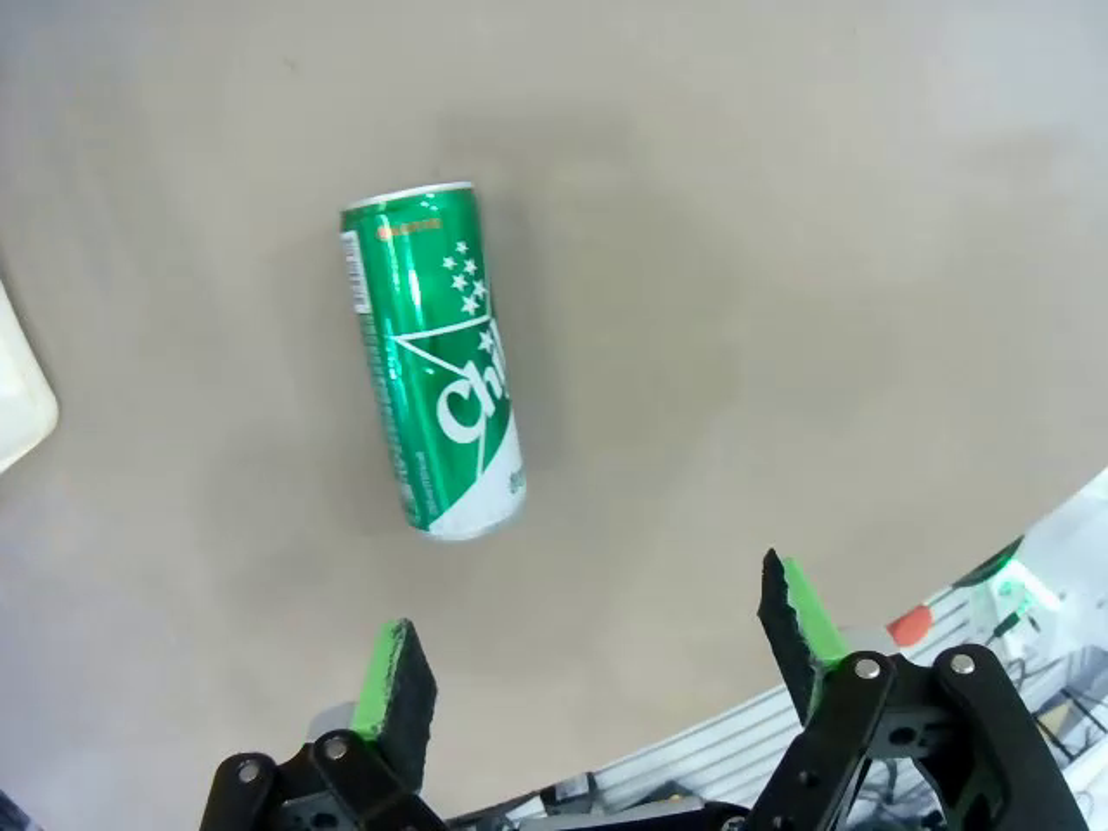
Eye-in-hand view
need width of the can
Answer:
Around 4.9 cm.
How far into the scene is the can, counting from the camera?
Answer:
Around 21.7 cm.
